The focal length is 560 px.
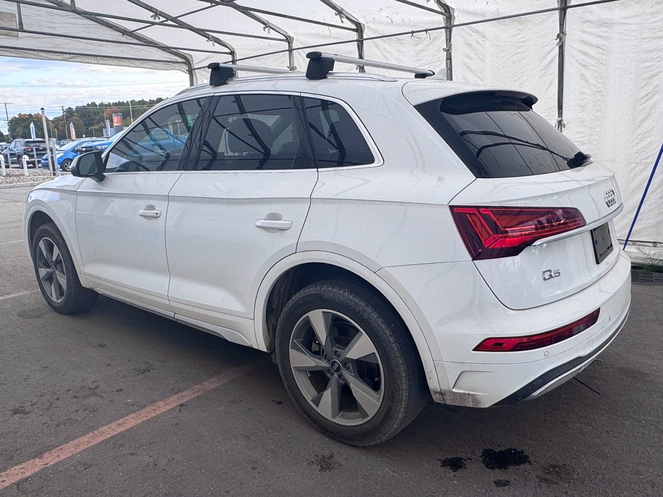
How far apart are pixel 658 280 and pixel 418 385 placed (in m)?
4.39

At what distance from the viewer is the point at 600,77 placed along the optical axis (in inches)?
260

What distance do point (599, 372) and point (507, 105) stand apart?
6.07ft

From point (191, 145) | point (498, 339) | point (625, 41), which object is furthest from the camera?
point (625, 41)

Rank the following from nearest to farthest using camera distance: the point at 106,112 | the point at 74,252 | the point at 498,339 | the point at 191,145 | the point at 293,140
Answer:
the point at 498,339, the point at 293,140, the point at 191,145, the point at 74,252, the point at 106,112

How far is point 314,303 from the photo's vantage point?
2719mm

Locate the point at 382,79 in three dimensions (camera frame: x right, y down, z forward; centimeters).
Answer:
(27, -90, 296)

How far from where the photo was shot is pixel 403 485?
2475 mm

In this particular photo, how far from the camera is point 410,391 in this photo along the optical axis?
8.09 ft

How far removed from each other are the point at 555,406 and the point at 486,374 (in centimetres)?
113

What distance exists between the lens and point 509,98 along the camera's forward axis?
2943 millimetres

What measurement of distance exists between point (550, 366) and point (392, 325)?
26.3 inches

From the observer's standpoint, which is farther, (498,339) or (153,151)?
(153,151)

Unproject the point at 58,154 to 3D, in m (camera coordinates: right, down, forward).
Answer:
(-12.73, -4.39, 26.14)

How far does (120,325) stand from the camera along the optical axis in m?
4.56

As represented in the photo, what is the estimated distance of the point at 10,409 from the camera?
319 centimetres

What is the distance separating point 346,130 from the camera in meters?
2.78

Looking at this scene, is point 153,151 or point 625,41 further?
point 625,41

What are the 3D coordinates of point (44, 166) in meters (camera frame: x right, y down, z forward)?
(-14.54, -4.16, 28.44)

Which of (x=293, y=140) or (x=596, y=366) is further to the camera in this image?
(x=596, y=366)

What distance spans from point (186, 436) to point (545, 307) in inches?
73.8

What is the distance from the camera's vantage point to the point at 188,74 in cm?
1206

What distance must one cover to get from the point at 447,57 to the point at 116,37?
617 cm
